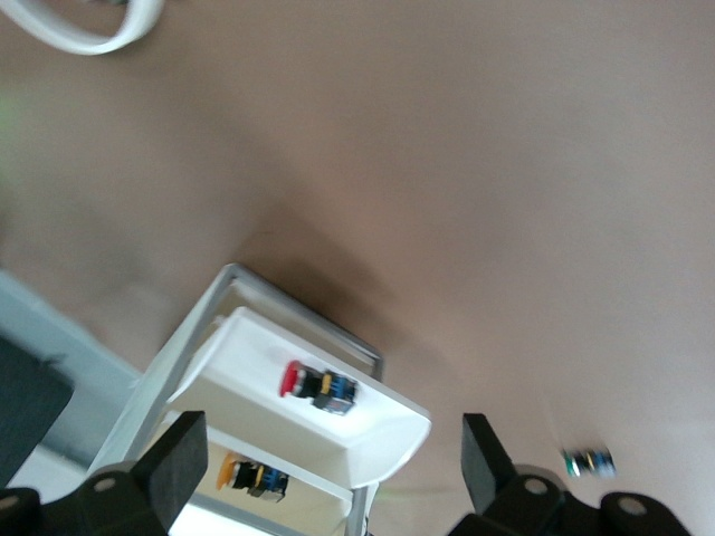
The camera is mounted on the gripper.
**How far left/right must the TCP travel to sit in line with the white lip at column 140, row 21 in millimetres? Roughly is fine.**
184 mm left

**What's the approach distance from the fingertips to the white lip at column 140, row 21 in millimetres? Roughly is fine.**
roughly 237 mm

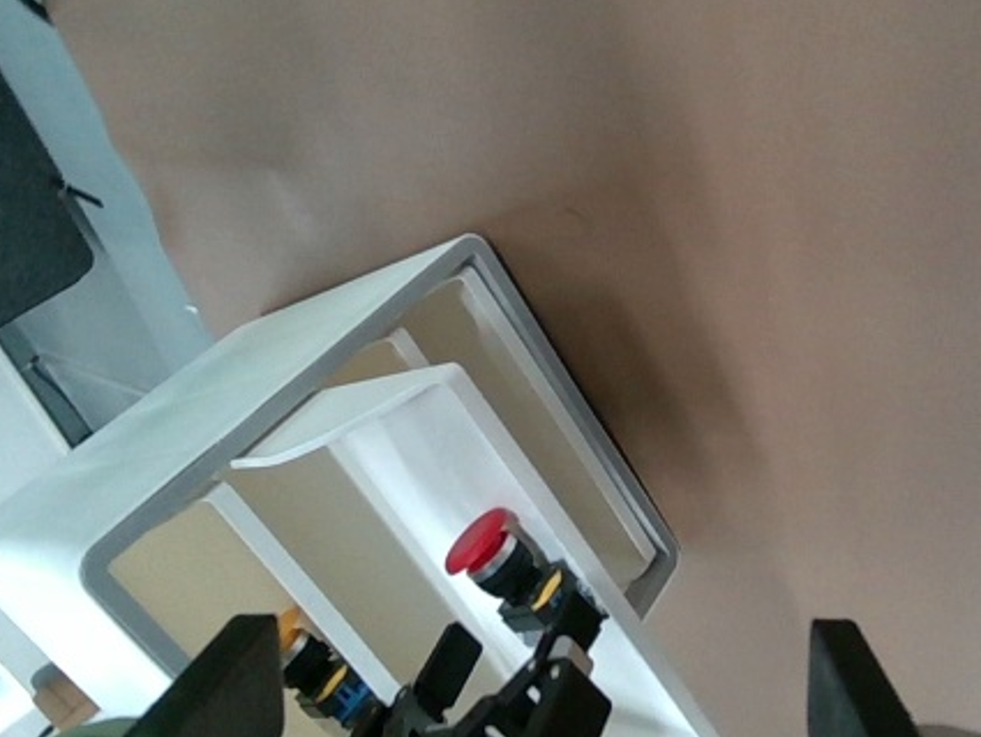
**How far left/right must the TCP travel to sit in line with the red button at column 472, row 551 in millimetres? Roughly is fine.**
51 mm left

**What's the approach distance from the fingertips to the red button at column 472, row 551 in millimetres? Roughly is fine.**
roughly 255 mm

